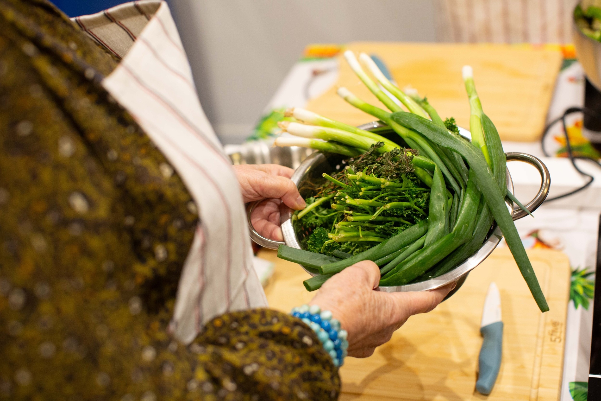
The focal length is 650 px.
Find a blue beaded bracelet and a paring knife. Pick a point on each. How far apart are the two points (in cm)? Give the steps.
Blue beaded bracelet: pixel (325, 330), depth ≈ 62.4 cm
Paring knife: pixel (490, 341), depth ≈ 83.2 cm
Gap in the image plane ≈ 22.7 cm
Depth gap = 83.2 - 62.4 = 20.8 cm
Straight-line distance = √(gap in the image plane² + depth gap²) = √(22.7² + 20.8²) = 30.8 cm
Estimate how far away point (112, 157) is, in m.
0.527
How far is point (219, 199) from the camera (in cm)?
55.2
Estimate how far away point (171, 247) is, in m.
0.542
